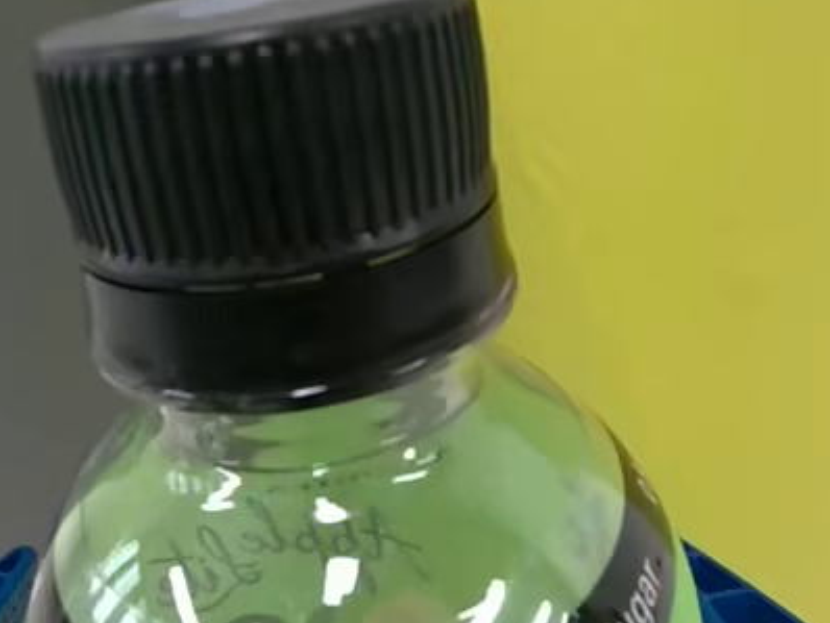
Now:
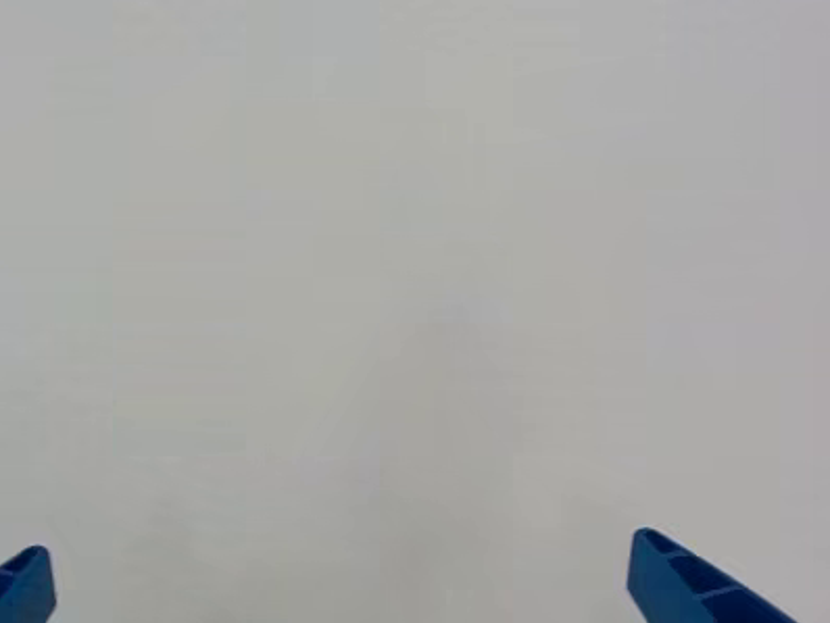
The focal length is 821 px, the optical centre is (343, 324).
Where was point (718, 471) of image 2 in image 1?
out of view
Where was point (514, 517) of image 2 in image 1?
out of view
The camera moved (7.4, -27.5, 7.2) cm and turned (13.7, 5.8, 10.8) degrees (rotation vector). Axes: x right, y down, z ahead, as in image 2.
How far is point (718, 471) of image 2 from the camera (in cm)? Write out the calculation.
Same point in image 1: out of view, so can't triangulate
Estimated depth ~ 22.8 cm
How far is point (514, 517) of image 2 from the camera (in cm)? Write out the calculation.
Same point in image 1: out of view, so can't triangulate
Estimated depth ~ 23.0 cm
